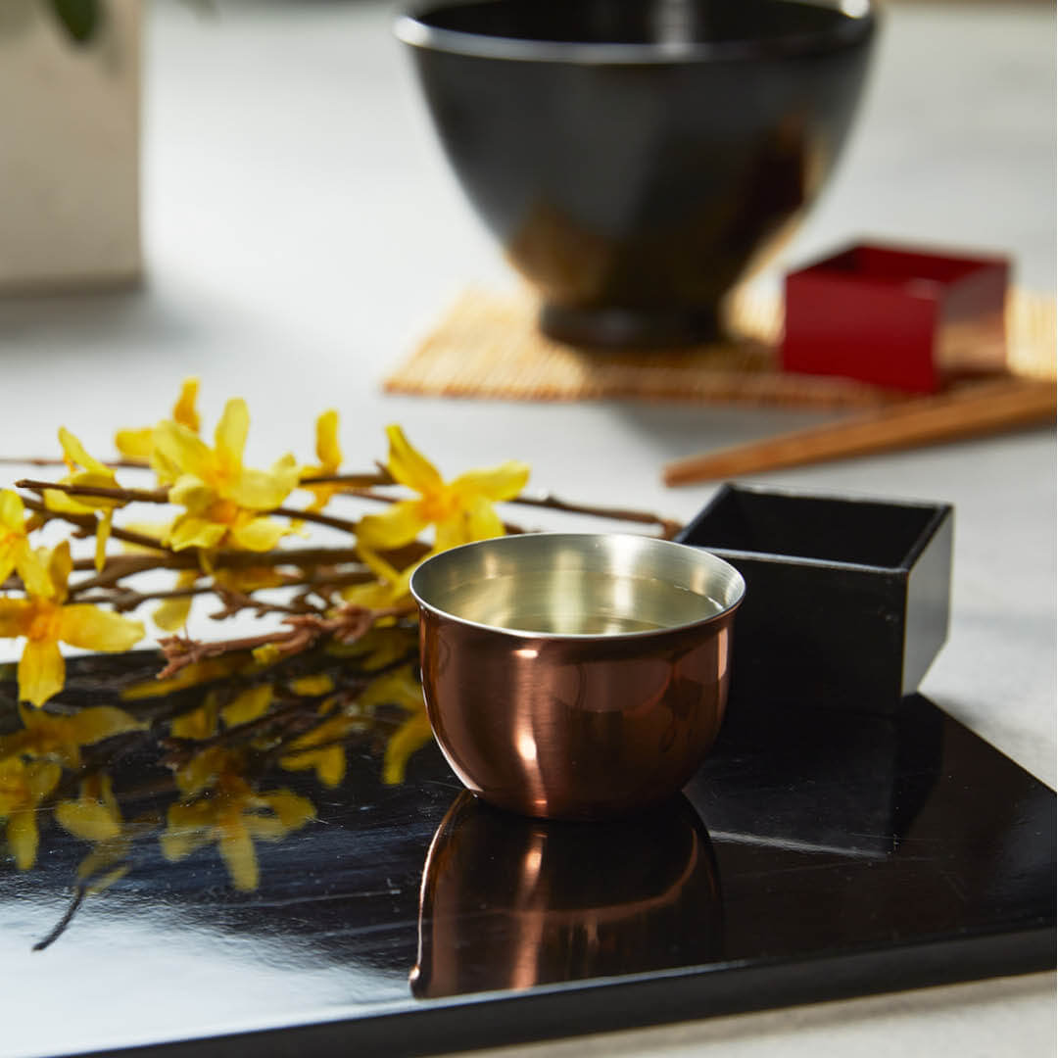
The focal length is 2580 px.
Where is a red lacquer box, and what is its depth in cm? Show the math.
Position in the image: (896, 317)
Opposite edges: (786, 319), (1002, 315)
Span in the image = sqrt((1002 - 786)^2 + (319 - 315)^2) = 216 px
Physical span ≈ 7.1 cm
Distance from the camera = focal length * physical span / span in the image = 2580 * 7.1 / 216 = 84.8 cm
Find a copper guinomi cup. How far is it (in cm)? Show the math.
Position in the image: (577, 666)
Opposite edges: (424, 673), (729, 657)
Span in the image = sqrt((729 - 424)^2 + (673 - 657)^2) = 305 px
Physical span ≈ 5.4 cm
Distance from the camera = focal length * physical span / span in the image = 2580 * 5.4 / 305 = 45.7 cm
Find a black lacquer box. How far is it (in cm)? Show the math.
Position in the image: (832, 595)
Opposite edges: (688, 525), (939, 648)
Span in the image = sqrt((939 - 688)^2 + (648 - 525)^2) = 280 px
Physical span ≈ 5.7 cm
Distance from the camera = focal length * physical span / span in the image = 2580 * 5.7 / 280 = 52.5 cm
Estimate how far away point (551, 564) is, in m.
0.495
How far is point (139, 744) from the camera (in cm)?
50.5
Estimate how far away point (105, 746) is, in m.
0.503
